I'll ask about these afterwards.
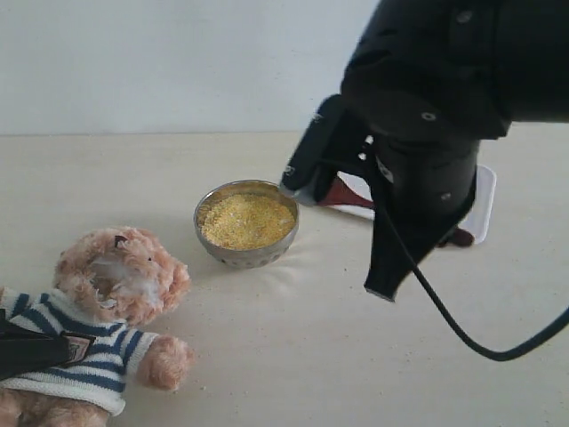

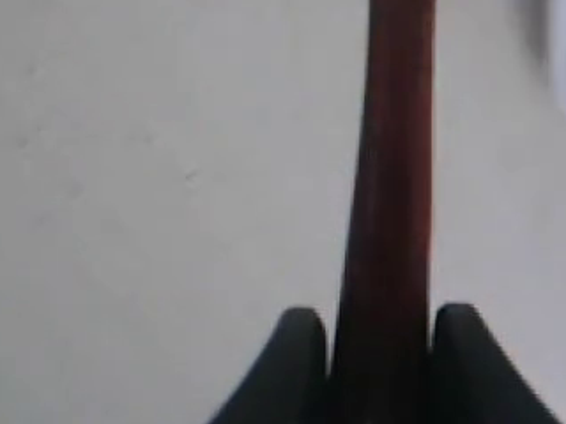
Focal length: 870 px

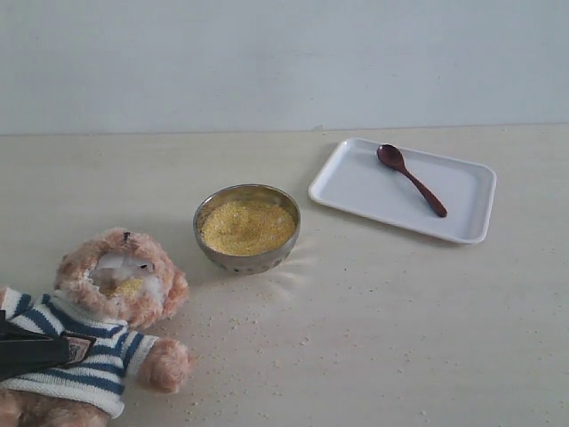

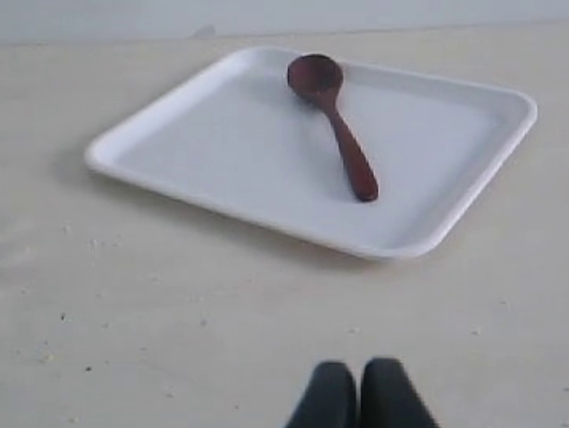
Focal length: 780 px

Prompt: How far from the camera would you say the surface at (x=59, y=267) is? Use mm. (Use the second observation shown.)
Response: 289

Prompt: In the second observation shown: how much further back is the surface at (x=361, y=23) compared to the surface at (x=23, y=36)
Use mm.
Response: 45

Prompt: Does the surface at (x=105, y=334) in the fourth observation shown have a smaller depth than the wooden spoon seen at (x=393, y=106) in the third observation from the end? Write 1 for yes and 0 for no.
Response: 0

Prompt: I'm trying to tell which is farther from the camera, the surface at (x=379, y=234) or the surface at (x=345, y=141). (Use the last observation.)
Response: surface at (x=345, y=141)

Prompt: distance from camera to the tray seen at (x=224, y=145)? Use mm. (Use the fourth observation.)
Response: 539

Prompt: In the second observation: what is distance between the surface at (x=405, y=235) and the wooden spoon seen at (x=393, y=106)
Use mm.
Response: 16

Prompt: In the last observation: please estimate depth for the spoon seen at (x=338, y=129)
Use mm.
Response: 520

